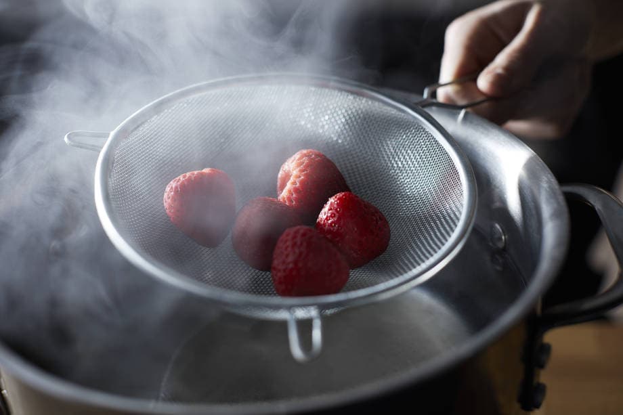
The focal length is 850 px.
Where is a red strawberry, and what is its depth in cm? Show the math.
Position in the image: (202, 205)
Opposite edges: (187, 172), (219, 243)
Size in pixels = √((219 − 187)² + (243 − 172)²) = 78 px
Physical size ≈ 3.7 cm
Depth = focal length × physical size ÷ size in pixels = 850 × 3.7 ÷ 78 = 40.3 cm
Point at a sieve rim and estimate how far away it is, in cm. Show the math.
Position in the image: (284, 300)
Opposite edges: (95, 192), (474, 208)
Size in pixels = √((474 − 95)² + (208 − 192)²) = 379 px
Physical size ≈ 17.0 cm
Depth = focal length × physical size ÷ size in pixels = 850 × 17.0 ÷ 379 = 38.1 cm
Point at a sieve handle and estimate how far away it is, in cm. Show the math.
Position in the image: (433, 95)
Opposite edges: (416, 102), (494, 98)
Size in pixels = √((494 − 416)² + (102 − 98)²) = 78 px
Physical size ≈ 4.1 cm
Depth = focal length × physical size ÷ size in pixels = 850 × 4.1 ÷ 78 = 44.7 cm
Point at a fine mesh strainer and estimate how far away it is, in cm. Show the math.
Position in the image: (254, 159)
Opposite edges: (95, 176), (475, 193)
Size in pixels = √((475 − 95)² + (193 − 176)²) = 380 px
Physical size ≈ 19.8 cm
Depth = focal length × physical size ÷ size in pixels = 850 × 19.8 ÷ 380 = 44.3 cm
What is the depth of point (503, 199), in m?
0.423
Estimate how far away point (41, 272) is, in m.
0.421
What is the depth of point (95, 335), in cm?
42.6
